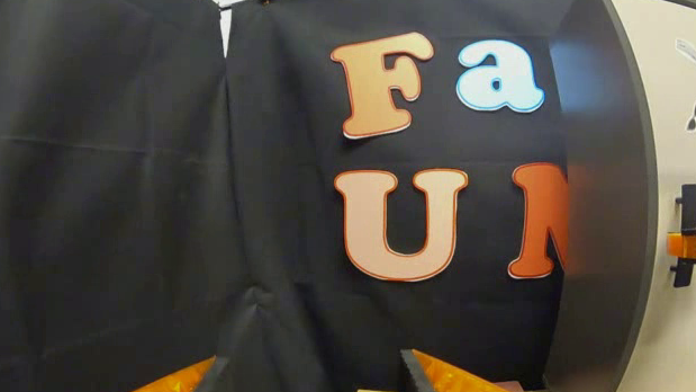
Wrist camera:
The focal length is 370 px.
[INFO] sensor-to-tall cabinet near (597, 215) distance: 52.8 centimetres.
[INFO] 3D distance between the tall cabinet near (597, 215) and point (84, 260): 88.6 centimetres.
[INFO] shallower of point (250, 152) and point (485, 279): Point (485, 279).
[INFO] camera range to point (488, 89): 87.4 centimetres.
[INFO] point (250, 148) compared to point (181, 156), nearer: Point (181, 156).
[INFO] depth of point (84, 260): 47.2 centimetres.
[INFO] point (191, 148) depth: 80.9 centimetres.
